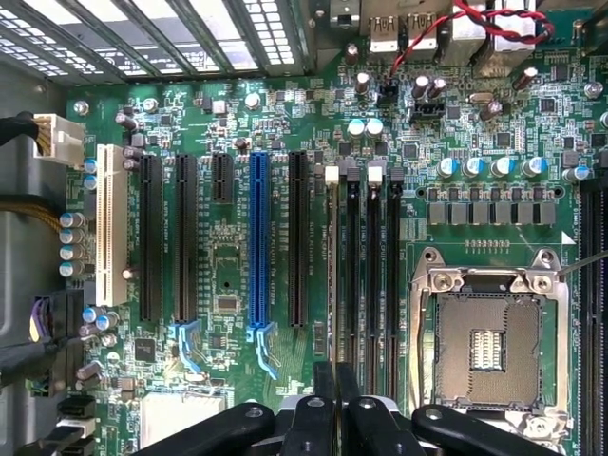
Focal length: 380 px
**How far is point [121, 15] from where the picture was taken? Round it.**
15 centimetres.

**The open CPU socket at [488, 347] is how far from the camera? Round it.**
19 centimetres.

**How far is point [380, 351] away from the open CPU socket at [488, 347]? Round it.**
5 centimetres.

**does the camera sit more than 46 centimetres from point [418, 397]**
Nope.

